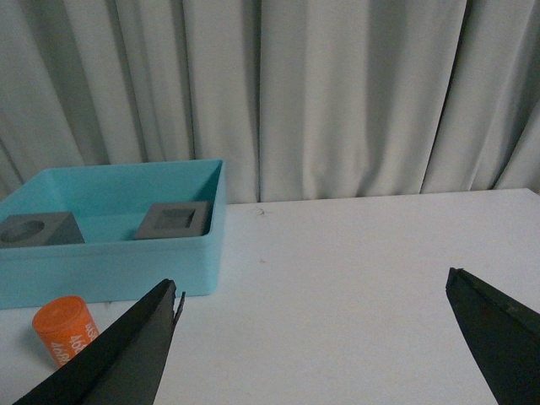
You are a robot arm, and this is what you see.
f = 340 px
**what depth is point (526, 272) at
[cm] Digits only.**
48

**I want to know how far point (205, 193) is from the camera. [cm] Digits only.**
62

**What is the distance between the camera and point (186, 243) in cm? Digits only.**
39

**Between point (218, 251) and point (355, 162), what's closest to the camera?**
point (218, 251)

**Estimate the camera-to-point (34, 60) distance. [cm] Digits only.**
51

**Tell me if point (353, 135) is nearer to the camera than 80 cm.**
Yes.

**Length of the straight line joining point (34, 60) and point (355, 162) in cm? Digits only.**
56

